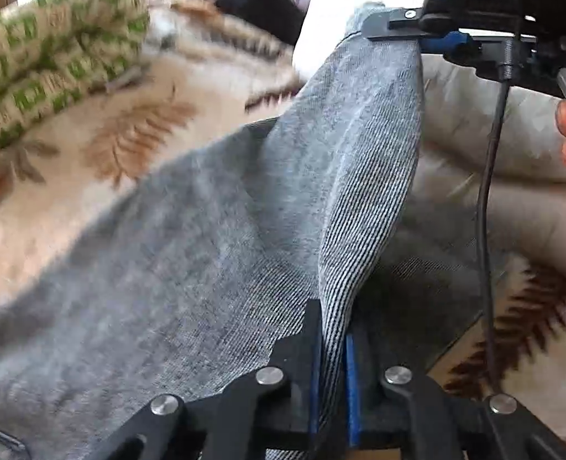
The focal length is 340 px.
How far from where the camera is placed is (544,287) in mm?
226

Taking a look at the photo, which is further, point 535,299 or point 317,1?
point 317,1

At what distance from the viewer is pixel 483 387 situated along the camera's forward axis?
6.79 inches

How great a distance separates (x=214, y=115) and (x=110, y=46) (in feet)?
0.71

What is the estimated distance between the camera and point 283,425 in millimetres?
65

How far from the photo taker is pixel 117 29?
380mm

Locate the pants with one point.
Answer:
(203,260)

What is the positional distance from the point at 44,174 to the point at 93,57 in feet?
0.65

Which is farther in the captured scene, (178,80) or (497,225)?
(178,80)

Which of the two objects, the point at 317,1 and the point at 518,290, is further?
the point at 317,1

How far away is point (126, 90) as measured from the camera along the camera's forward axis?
402 mm

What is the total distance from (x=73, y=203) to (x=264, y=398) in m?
0.28

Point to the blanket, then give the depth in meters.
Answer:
(125, 132), 0.338 meters

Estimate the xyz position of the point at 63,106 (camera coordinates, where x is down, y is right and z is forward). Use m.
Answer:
(-0.160, -0.306, 0.370)

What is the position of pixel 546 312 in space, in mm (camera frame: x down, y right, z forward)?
(70, 210, 208)

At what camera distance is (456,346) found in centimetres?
19.3

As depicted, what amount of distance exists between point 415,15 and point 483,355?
0.21m

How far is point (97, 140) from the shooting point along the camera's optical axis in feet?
1.07

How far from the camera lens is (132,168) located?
11.77 inches
